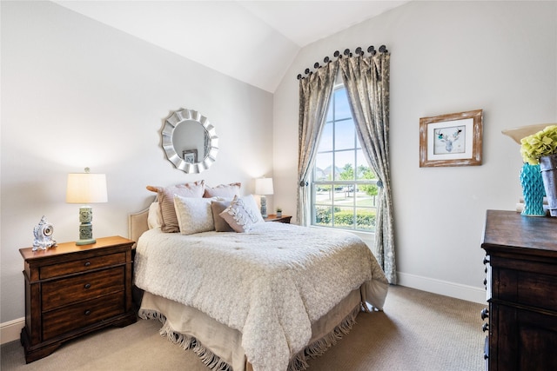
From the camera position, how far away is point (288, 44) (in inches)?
154

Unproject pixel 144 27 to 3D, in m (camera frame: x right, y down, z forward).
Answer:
(-1.43, -1.69, 2.77)

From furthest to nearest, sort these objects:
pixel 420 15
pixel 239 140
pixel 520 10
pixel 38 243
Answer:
pixel 239 140, pixel 420 15, pixel 520 10, pixel 38 243

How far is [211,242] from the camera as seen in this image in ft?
6.78

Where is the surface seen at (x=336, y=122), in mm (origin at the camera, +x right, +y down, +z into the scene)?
(849, -932, 3811)

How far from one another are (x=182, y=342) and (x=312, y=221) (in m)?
2.59

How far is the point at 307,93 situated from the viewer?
3.95 meters

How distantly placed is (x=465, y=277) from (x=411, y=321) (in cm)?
93

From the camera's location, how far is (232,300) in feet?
5.12

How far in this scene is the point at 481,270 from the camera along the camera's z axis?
2.64m

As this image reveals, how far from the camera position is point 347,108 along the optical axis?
12.1ft

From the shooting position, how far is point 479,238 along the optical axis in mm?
2625

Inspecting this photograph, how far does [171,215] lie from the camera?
2.57m

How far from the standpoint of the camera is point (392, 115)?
3.16 m

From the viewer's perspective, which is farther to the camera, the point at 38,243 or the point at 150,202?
the point at 150,202

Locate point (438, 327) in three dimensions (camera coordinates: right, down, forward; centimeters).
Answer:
(133, 119, 217)

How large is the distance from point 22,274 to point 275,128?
353 cm

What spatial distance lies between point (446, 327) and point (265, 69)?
3874 mm

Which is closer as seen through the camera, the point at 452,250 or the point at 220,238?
the point at 220,238

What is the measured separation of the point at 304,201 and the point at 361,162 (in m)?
1.04

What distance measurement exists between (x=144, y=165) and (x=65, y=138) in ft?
2.35

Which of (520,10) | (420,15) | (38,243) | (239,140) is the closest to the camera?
(38,243)

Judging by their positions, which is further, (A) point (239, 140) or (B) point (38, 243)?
(A) point (239, 140)
